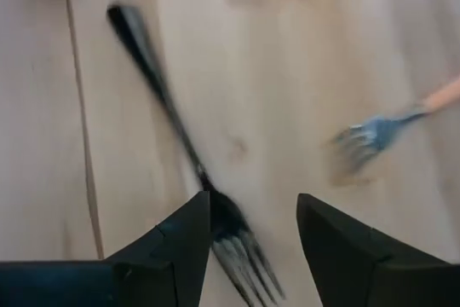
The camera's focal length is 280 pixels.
Query: Where would you grab the black handle at (x=123, y=14), its right or left side, to pull it out toward the nearest side edge of the image? Format: JSON
Result: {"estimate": "left"}
Query: Excluding the object nearer the left edge of the view, which one remains, the black handle at (x=123, y=14) or the black utensil at (x=236, y=246)? Format: JSON
Result: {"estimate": "the black utensil"}
Query: If the items were listed from top to bottom as they appear in the image, would the black utensil at (x=236, y=246) come before the black handle at (x=123, y=14)? Format: JSON
Result: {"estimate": "no"}
